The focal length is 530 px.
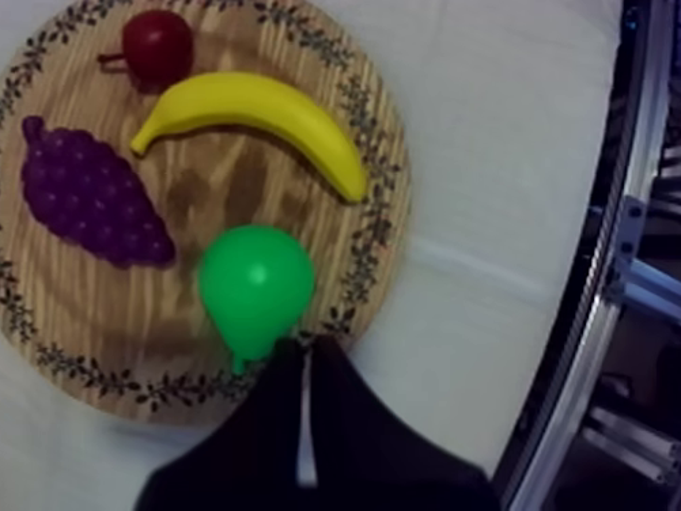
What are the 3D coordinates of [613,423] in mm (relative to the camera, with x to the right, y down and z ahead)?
(223, 134, 368)

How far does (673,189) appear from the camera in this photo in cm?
38.7

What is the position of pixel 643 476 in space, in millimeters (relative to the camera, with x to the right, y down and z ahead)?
(224, 158, 311)

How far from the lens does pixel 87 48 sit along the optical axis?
0.342m

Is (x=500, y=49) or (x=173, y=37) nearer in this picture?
(x=173, y=37)

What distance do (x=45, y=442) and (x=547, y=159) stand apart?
448mm

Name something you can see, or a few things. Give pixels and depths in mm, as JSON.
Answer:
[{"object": "pear", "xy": [256, 283], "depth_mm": 307}]

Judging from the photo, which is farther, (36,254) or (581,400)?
(581,400)

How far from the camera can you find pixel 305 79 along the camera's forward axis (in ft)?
1.187

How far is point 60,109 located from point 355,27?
0.231m

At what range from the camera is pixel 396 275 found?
1.177ft

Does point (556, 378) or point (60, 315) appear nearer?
point (60, 315)

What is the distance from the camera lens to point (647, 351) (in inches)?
15.28

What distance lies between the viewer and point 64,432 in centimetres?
34.7

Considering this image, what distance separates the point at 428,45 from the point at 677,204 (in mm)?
260

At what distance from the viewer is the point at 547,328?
380 mm

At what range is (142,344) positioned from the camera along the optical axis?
13.78 inches

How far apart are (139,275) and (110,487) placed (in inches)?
6.71
